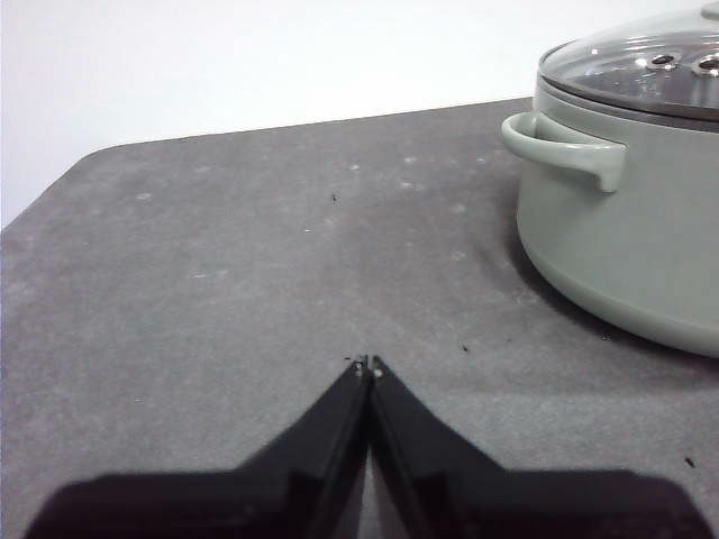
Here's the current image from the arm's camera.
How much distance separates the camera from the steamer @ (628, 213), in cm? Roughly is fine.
Approximately 25 cm
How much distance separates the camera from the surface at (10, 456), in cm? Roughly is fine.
Approximately 27 cm
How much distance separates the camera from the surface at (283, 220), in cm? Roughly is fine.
Approximately 48 cm
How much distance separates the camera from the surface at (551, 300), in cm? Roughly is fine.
Approximately 34 cm
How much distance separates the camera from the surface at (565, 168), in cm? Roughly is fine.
Approximately 28 cm
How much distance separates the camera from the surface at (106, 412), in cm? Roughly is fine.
Approximately 29 cm
